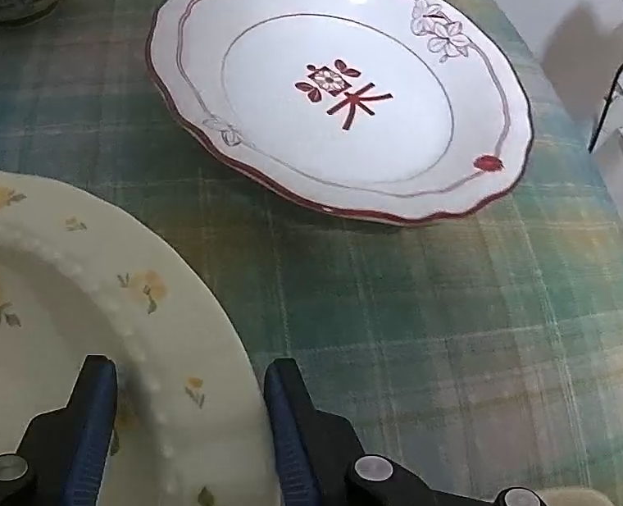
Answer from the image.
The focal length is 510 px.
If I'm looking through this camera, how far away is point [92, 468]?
8.1 cm
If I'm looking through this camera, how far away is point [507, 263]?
21.2 cm
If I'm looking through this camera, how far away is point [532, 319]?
20.1 cm
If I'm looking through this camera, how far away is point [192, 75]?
19.3 cm
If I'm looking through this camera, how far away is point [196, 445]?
10.3 cm
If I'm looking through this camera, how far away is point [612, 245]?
23.7 cm
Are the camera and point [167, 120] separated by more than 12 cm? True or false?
true
